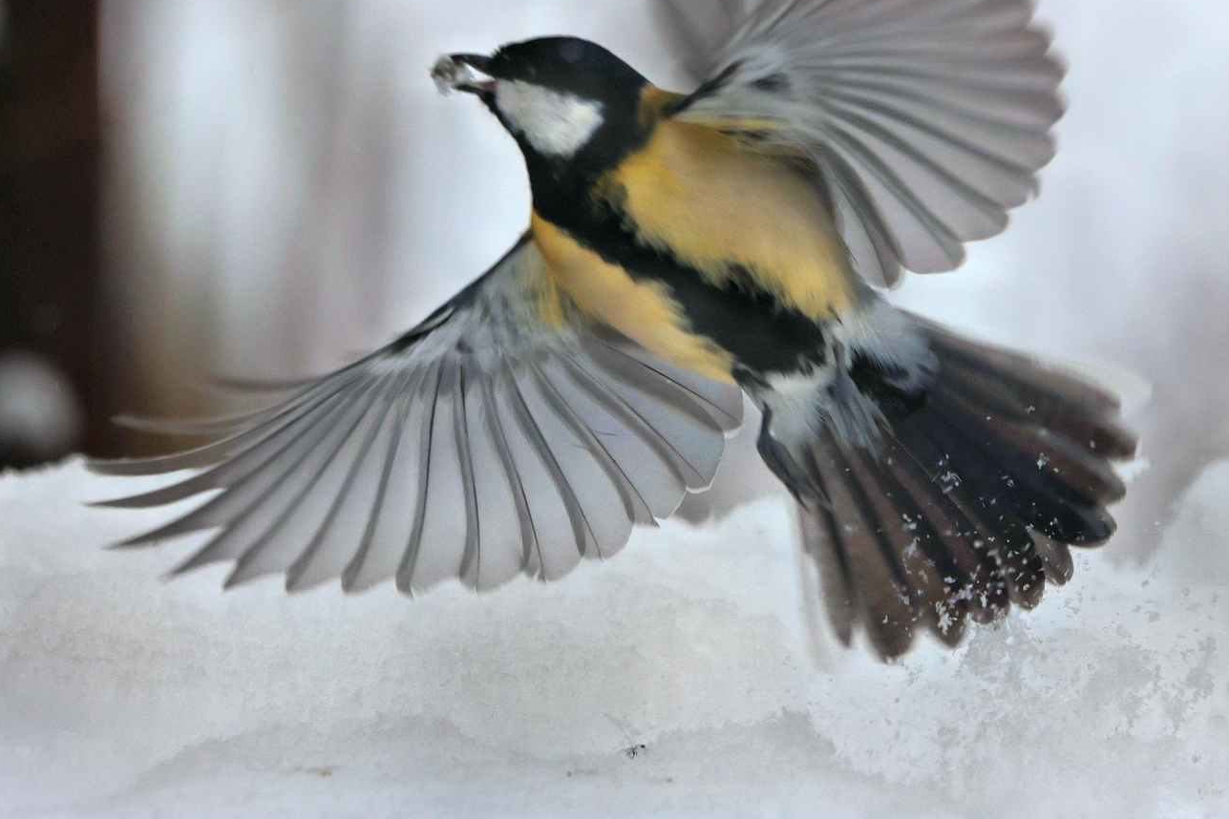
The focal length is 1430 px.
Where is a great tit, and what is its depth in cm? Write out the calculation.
Position in the image: (710, 311)
Opposite edges: (130, 541), (1047, 157)
Size in the image = √((1047 − 130)² + (541 − 157)²) = 994 px
True size ≈ 18.0 cm
Depth = focal length × true size / size in the image = 1430 × 18.0 / 994 = 25.9 cm
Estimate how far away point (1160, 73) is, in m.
0.308
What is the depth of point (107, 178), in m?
0.328
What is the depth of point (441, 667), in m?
0.270
